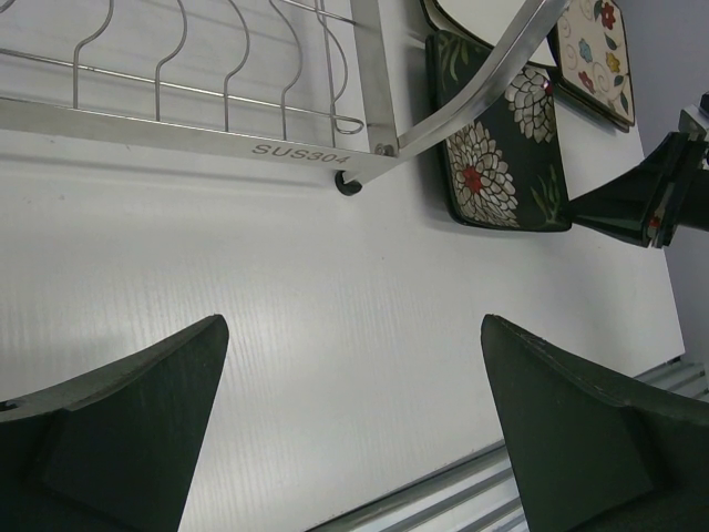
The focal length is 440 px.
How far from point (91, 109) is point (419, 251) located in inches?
10.58

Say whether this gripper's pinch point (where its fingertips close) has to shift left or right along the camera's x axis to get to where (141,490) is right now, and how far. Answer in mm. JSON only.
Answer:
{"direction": "left", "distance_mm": 44}

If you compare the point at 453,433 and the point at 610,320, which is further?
the point at 610,320

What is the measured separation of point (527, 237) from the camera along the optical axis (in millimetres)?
497

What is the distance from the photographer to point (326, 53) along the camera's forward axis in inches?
14.48

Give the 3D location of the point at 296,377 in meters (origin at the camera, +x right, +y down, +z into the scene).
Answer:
(-0.043, 0.075, 0.312)

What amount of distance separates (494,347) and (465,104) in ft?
0.546

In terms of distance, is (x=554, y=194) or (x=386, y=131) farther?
(x=554, y=194)

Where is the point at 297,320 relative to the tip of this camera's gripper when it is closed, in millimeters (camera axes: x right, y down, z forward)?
(-42, 18, 169)

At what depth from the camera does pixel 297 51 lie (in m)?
0.351

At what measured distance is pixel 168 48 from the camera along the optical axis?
0.945 feet

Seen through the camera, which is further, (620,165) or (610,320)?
(620,165)

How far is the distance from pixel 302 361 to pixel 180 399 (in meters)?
0.209

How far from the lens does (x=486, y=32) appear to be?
46.3 centimetres

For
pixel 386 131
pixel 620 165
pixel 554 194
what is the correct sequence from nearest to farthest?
pixel 386 131 < pixel 554 194 < pixel 620 165

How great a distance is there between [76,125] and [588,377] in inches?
9.28

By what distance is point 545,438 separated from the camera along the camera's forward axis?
3.89 inches

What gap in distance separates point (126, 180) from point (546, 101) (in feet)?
1.494

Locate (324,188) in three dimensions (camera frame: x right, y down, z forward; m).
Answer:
(-0.026, -0.067, 0.347)

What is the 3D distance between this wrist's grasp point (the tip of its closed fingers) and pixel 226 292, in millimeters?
166

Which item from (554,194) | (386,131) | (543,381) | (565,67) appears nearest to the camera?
(543,381)

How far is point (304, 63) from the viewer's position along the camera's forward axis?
0.353 m

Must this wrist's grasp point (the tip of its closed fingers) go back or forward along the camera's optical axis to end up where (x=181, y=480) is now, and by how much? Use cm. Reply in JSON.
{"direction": "back", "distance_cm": 3.8}

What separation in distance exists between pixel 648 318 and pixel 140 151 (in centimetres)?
70.2

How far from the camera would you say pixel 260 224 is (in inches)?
12.31

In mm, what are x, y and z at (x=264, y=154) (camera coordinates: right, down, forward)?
(-57, -73, 268)

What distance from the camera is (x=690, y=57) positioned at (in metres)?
0.725
